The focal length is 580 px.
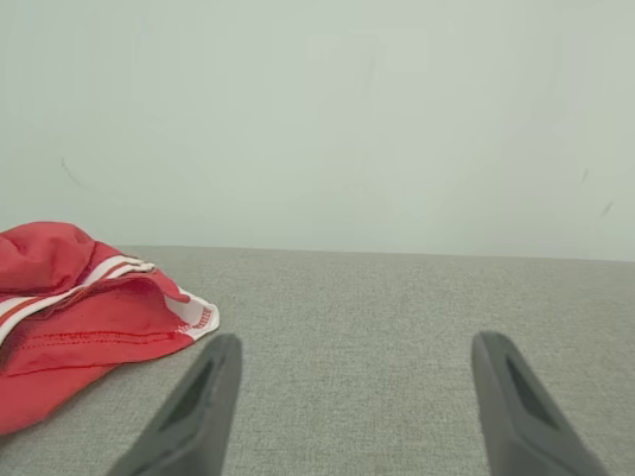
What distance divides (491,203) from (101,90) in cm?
43.5

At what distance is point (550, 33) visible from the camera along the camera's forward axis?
1.925ft

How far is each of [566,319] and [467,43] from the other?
0.341 m

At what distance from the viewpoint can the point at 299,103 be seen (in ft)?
2.054

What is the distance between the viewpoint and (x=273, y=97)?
627 mm

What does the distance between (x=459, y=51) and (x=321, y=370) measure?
411 mm

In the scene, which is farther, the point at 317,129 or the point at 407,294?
the point at 317,129

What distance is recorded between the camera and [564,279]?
427 mm

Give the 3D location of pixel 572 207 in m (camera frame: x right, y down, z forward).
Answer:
(0.287, -0.035, 0.635)

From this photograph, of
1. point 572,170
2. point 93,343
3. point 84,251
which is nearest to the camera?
point 93,343

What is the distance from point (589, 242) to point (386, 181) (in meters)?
0.246

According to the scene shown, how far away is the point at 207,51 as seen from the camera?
0.618m

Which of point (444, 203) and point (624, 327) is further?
point (444, 203)

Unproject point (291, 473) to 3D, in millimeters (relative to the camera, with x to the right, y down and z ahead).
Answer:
(-12, 105, 244)

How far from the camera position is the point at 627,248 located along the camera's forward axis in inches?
25.34

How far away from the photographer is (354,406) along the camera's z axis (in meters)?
0.283

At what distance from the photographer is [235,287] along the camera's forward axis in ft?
1.365

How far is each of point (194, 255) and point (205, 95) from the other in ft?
0.692

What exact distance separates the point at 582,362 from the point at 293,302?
0.187 metres

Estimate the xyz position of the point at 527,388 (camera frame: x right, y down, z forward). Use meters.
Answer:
(0.034, 0.024, 0.086)

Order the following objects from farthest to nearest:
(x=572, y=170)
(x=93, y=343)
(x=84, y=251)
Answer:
(x=572, y=170) > (x=84, y=251) > (x=93, y=343)

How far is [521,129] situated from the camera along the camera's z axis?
2.020 feet

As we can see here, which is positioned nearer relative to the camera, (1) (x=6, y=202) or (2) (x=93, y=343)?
(2) (x=93, y=343)
